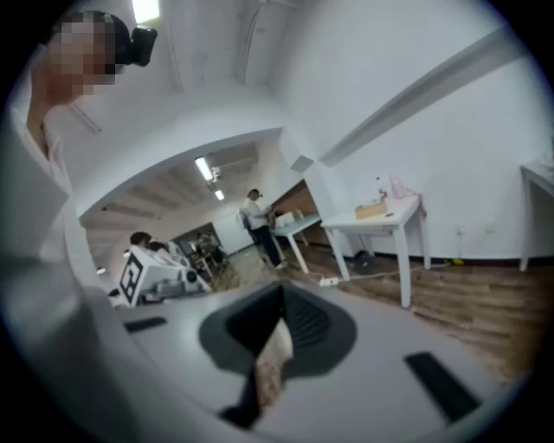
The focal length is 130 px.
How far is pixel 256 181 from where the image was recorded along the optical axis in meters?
4.578

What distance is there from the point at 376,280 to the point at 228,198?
6.425 m

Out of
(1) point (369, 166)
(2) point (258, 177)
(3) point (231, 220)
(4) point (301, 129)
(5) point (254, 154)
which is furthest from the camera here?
(3) point (231, 220)

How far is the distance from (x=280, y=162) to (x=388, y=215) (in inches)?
89.30

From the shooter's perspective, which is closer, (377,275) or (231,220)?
(377,275)

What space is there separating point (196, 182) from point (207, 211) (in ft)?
6.104

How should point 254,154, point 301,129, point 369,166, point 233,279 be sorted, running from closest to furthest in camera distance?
1. point 369,166
2. point 301,129
3. point 233,279
4. point 254,154

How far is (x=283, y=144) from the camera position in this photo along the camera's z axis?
1.754 m

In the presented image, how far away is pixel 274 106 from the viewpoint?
1581 mm

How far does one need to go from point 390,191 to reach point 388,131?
21.80 inches

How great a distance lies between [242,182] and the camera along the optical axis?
18.052 feet

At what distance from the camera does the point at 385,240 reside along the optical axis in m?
1.271

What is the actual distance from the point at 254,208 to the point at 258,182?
2.288 metres

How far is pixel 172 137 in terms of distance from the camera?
44.87 inches

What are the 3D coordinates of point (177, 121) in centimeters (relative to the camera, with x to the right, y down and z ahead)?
(-128.9, -123.7, 115.8)

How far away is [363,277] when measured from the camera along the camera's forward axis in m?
1.251

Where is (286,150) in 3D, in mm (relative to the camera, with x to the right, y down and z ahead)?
(85, -1008, 1760)

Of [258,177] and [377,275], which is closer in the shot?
[377,275]

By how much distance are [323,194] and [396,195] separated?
0.925 m

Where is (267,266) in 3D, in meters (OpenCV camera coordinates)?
(-0.283, 1.092, 2.901)

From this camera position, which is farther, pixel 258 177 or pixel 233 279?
pixel 258 177

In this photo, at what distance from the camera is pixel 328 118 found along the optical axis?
3.664 ft

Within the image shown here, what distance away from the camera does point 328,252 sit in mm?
2312
